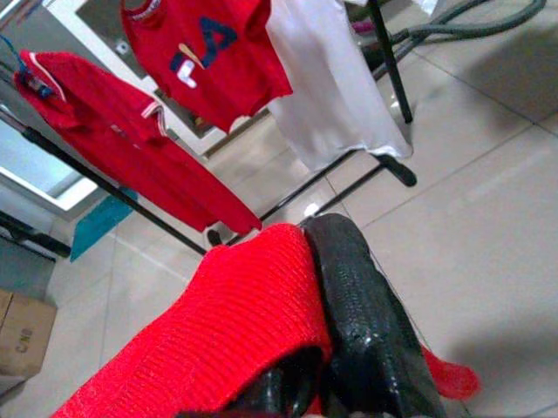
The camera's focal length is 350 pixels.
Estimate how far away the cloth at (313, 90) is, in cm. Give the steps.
Actual size ≈ 30.8 cm
Opposite edges: (270, 111), (366, 66)
Size in pixels = √((366 − 270)² + (111 − 66)²) = 106 px
Depth = focal length × actual size ÷ size in pixels = 350 × 30.8 ÷ 106 = 101.7 cm
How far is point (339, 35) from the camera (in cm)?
81.6
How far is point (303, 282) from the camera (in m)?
0.061
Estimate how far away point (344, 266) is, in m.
0.066
